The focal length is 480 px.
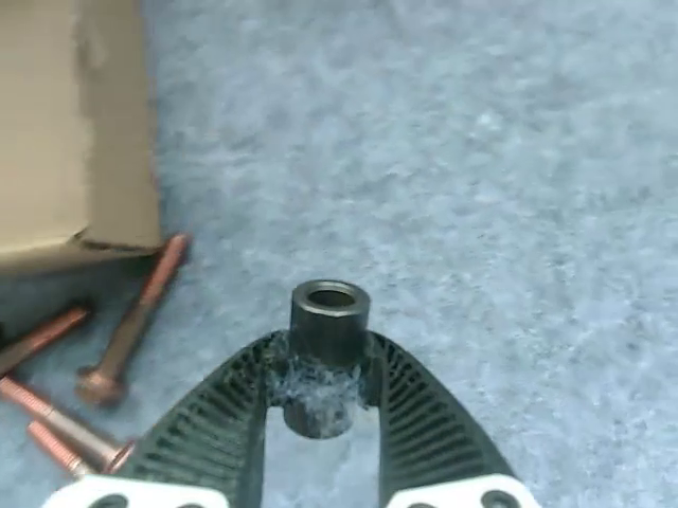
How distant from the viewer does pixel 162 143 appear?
20.5 centimetres

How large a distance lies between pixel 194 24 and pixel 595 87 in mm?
165

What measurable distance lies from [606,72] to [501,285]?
8.9cm

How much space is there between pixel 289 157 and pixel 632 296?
0.463 ft

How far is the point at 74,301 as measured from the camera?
207 millimetres

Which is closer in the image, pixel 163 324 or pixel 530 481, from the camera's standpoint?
pixel 530 481

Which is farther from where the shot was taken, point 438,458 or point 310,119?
point 310,119

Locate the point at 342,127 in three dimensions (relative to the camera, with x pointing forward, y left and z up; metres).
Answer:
(0.193, 0.003, 0.051)

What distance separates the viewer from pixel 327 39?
19.6cm

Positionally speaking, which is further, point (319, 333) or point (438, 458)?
point (319, 333)

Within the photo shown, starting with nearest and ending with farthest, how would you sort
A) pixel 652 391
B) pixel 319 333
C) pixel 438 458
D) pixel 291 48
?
pixel 438 458
pixel 319 333
pixel 652 391
pixel 291 48

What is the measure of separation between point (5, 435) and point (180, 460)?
183mm

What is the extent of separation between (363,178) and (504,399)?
10.1cm

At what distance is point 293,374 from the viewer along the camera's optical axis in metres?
0.109

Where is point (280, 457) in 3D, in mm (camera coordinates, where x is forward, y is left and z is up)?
(190, 28, -81)

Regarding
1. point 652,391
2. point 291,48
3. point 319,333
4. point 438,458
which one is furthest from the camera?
point 291,48

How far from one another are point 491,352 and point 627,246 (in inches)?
2.50

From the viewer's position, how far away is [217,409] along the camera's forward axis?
0.094 m

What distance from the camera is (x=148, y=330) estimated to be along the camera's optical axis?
0.201 meters

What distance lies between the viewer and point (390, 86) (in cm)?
19.1

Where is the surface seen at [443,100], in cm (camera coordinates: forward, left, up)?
(18.8, -3.6, 6.1)

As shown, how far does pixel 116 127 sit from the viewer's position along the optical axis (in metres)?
0.174

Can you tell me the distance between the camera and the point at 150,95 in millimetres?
205
